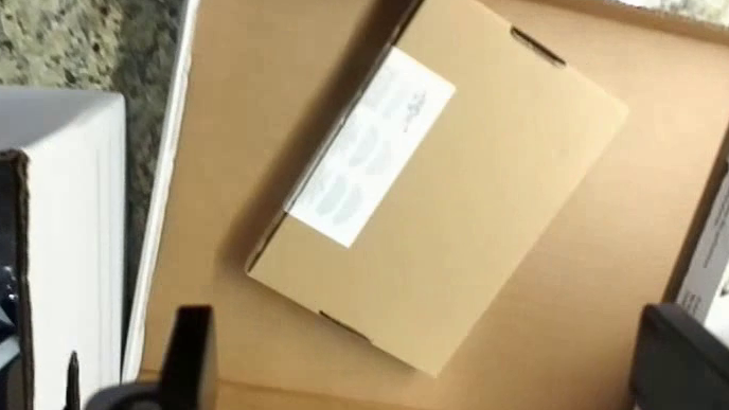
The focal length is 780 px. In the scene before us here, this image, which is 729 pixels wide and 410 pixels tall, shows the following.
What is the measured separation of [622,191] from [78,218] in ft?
1.299

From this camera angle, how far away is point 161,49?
506 millimetres

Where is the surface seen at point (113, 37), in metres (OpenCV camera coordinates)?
(-0.163, -0.109, 0.499)

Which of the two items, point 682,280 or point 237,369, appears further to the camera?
point 682,280

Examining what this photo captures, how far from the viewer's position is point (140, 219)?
0.527m

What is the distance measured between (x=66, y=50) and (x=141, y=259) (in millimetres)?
144

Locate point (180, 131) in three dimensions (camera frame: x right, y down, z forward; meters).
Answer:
(-0.124, -0.049, 0.515)

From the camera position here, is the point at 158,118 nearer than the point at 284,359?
Yes

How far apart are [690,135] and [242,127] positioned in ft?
1.044

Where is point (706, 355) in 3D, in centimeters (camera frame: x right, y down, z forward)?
(6.0, 2.7, 14.2)

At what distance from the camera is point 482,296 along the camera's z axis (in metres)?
0.558

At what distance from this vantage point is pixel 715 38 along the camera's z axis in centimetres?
55.7

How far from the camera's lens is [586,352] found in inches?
24.16

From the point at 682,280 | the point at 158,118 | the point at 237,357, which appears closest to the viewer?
the point at 158,118

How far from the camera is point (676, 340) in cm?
15.1

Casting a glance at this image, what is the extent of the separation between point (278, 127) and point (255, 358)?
17.2 cm

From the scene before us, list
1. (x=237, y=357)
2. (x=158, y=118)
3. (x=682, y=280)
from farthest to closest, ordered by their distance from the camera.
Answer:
1. (x=682, y=280)
2. (x=237, y=357)
3. (x=158, y=118)

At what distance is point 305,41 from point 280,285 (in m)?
0.164

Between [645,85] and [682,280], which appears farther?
[682,280]

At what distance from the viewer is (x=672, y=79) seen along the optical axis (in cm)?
57.0

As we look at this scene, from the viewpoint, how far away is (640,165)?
582 mm

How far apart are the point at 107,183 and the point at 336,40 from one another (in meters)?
0.182

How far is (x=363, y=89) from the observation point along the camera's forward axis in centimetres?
50.7
